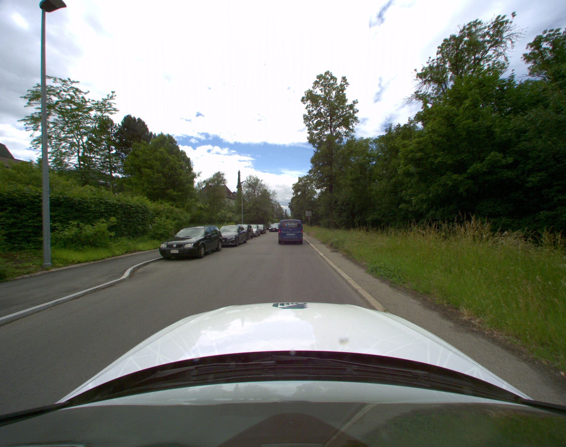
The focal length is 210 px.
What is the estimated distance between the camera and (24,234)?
7.29m

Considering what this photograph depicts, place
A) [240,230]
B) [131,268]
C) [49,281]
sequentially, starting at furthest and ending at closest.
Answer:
[240,230]
[131,268]
[49,281]

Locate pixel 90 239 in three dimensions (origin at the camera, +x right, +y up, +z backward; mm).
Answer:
(-8225, -734, -8862)

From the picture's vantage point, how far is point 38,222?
25.2 ft

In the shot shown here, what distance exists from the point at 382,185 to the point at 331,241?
34.5 feet

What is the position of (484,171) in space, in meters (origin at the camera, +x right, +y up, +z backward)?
(9.70, 2.44, -10.40)

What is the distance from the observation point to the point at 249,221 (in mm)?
56757

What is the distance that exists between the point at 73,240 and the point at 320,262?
9.90 m

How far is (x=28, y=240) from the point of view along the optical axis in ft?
24.3

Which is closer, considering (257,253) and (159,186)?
(257,253)

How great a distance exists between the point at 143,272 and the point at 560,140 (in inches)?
541

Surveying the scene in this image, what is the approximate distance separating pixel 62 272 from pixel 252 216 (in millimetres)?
43615

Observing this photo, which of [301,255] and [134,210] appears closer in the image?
[301,255]

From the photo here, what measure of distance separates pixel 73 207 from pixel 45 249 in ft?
6.20

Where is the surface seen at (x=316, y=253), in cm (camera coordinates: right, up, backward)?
(147, -158, -1069)

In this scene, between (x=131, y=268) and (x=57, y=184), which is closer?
(x=131, y=268)

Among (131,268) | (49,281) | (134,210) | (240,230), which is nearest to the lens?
(49,281)

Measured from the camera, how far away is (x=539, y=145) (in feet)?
24.2

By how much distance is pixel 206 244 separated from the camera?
10.2 m

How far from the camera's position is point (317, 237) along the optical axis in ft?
69.8

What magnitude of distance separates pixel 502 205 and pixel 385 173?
35.2 feet

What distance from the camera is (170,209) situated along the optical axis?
47.8ft

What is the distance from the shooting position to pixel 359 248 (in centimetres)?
954
